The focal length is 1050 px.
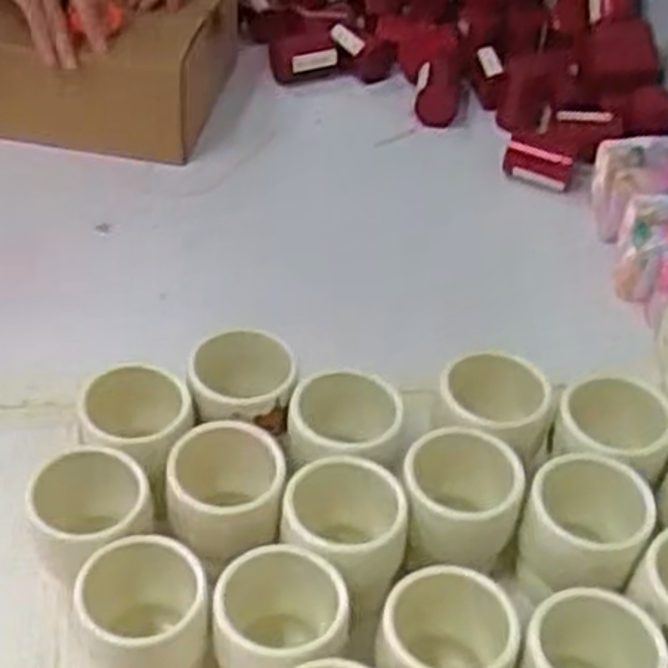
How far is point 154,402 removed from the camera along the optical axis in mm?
726

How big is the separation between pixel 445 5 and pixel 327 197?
29.3 centimetres

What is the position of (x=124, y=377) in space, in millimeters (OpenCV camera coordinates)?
(-143, 30, 709)

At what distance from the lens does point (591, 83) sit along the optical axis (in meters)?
1.054

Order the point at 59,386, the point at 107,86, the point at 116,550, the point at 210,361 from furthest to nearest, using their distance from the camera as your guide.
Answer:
the point at 107,86
the point at 59,386
the point at 210,361
the point at 116,550

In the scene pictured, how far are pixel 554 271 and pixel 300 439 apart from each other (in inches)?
15.52

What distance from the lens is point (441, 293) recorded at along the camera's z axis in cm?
97.7

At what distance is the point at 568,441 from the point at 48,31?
63.3 centimetres

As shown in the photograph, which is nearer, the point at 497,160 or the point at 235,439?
the point at 235,439

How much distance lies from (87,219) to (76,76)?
13.6cm

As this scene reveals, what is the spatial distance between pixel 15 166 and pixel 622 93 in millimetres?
586

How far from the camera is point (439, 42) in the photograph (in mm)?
1087

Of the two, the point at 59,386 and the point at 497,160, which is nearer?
the point at 59,386

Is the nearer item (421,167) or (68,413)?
(68,413)

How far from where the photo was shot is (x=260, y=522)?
24.40 inches

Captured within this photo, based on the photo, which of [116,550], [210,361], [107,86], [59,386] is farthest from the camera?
[107,86]

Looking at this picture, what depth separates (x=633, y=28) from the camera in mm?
1078

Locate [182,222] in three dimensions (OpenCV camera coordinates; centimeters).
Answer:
(-13.8, -10.1, 95.1)

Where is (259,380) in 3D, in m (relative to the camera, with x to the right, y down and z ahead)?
(-0.054, 0.034, 0.750)

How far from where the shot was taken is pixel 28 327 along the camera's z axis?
0.908 m

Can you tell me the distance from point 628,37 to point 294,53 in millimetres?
332

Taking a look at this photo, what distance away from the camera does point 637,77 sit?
103.9 cm

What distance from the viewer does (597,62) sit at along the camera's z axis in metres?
1.056
